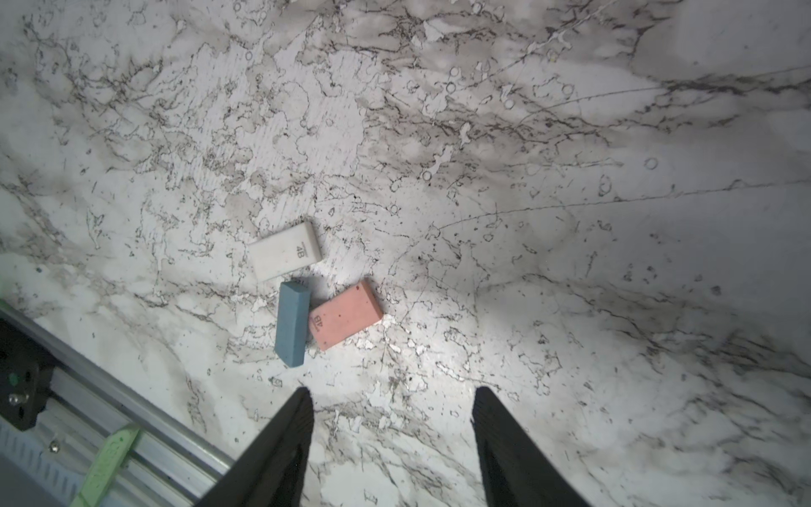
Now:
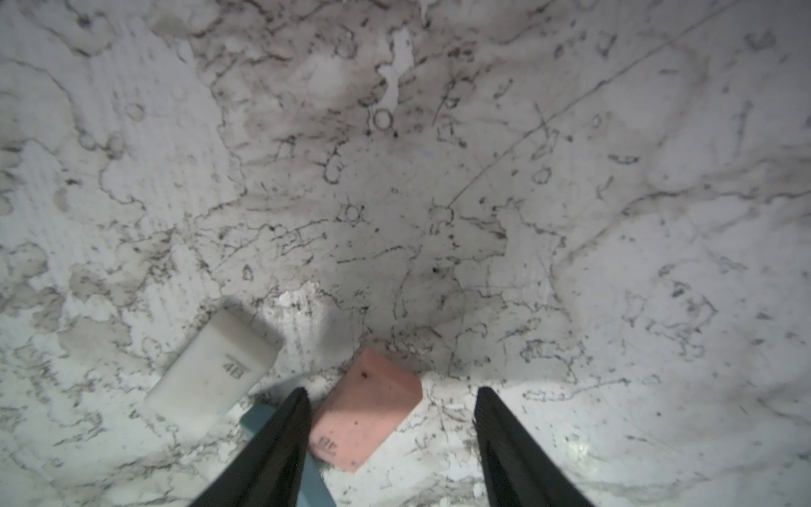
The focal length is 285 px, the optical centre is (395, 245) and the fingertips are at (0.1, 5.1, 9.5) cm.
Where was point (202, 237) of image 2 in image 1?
[322, 184]
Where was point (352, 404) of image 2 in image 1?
[343, 302]
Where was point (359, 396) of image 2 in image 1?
[349, 299]
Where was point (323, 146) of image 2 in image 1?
[396, 173]
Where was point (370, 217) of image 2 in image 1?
[401, 215]
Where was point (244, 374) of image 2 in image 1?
[303, 257]
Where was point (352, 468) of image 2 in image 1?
[323, 347]
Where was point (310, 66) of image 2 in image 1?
[407, 141]
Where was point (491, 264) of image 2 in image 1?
[448, 269]
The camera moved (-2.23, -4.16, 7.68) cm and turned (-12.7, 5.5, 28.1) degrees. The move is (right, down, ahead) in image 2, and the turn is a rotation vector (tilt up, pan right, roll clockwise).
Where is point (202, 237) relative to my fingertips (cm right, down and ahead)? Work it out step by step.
Match in image 1: (322, 184)
Lens distortion: small, but non-square pixels can throw off triangulation
Estimated depth ≈ 9.2 cm
Right of the camera = (x - centre x) * depth / focal length = (202 - 395) * 9.2 / 285 = -6.2 cm
Down from the camera = (y - centre y) * depth / focal length = (237 - 245) * 9.2 / 285 = -0.3 cm
Offset = (right, down, depth) - fingertips = (-6.2, -0.3, 9.2) - (0.1, 5.1, 9.5) = (-6.3, -5.4, -0.3) cm
Between the fingers? no
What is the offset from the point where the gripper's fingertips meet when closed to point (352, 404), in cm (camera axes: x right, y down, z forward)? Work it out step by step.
Match in image 1: (343, 302)
Lens distortion: small
Corrected for the turn = (343, 302) rotated by (12.7, -5.5, -28.1) degrees = (335, 265)
Shift in y = 265 - 404 = -139 px
Pixels from centre = 265 - 245 = 20 px
Depth = (focal length * move down - pixels from centre * move ahead) / shift = (285 * (-4.16) - 20 * 7.68) / (-139) = (-1185.6 - 153.6) / (-139) = -1339.2 / (-139) = 9.6 cm
Right of the camera ≈ -1.4 cm
Down from the camera ≈ 5.0 cm
Offset = (right, down, depth) - fingertips = (-1.4, 5.0, 9.6) - (0.1, 5.1, 9.5) = (-1.5, -0.1, 0.1) cm
Between the fingers? yes
